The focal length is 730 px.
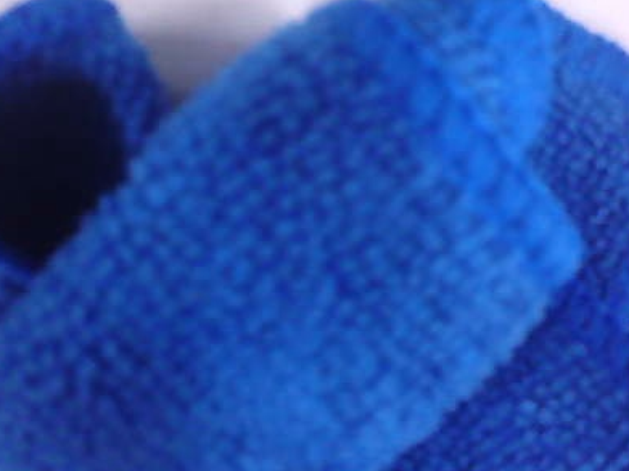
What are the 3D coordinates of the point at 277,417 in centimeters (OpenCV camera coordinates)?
(-0.4, 1.8, 7.4)

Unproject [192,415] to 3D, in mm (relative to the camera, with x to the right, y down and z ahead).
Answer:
(-12, 18, 73)

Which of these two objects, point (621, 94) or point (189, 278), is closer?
point (189, 278)

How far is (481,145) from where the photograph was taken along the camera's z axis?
6.9cm

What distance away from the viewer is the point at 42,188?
0.09 m

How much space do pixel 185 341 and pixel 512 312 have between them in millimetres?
32

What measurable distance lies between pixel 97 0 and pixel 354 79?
1.46 inches

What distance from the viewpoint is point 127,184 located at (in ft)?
0.23

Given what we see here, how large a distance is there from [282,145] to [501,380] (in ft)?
0.14

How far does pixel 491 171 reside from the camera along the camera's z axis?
0.07m

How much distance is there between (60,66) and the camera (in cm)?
8.3

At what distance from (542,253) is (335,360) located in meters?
0.02

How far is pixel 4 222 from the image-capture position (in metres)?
0.09

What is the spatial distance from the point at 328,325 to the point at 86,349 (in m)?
0.02

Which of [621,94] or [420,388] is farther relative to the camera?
[621,94]

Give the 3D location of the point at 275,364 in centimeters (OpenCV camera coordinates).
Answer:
(-0.4, 1.2, 7.2)

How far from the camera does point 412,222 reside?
0.225 feet

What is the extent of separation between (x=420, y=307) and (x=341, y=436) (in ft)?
0.05

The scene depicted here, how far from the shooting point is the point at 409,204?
6.8 cm

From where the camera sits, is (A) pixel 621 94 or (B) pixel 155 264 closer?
(B) pixel 155 264

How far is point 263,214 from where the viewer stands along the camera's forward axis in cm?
6.8
